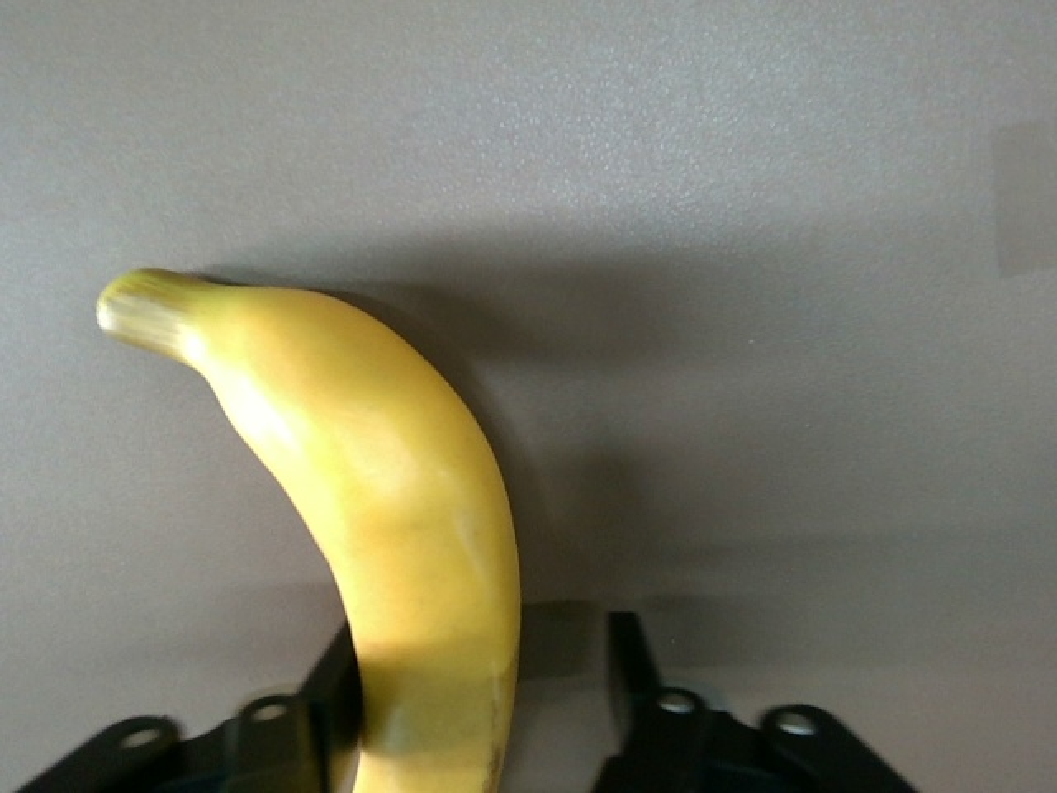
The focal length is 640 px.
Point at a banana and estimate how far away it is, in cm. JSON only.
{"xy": [375, 450], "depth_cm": 12.0}
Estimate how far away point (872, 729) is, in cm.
16.0
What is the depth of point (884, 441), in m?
0.141
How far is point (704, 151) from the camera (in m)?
0.128
